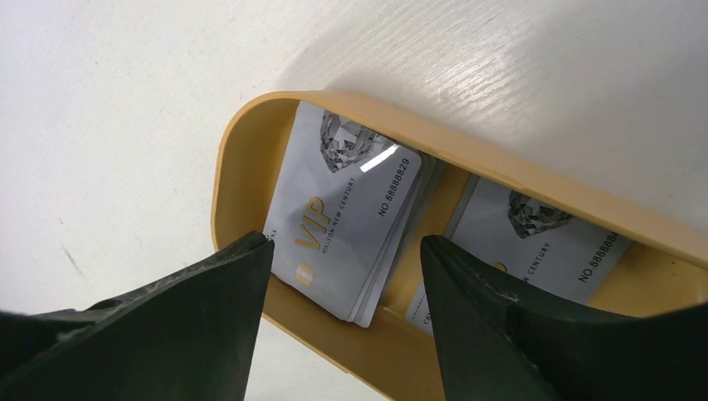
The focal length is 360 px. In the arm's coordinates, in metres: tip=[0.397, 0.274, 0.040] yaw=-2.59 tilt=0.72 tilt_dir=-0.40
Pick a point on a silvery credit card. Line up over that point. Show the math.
Silvery credit card: at (347, 170)
Going straight down, the gripper lands at: (352, 236)
Error right in the image ≈ -0.002 m
Error up in the image ≈ 0.028 m
Image right, in the arm's axes = (cos(yaw), sin(yaw)) = (cos(-2.59), sin(-2.59)) = (-0.852, -0.524)
Image up, in the arm's axes = (-sin(yaw), cos(yaw)) = (0.524, -0.852)
Move = error right × image right + error up × image up = -0.002 × (-0.852, -0.524) + 0.028 × (0.524, -0.852) = (0.016, -0.023) m
Goal = tip + move = (0.397, 0.274) + (0.016, -0.023) = (0.413, 0.251) m
Length of the move = √(0.016² + (-0.023)²) = 0.028 m
Lined up before the move (within 0.02 m)? 0.028 ≥ 0.02, so no
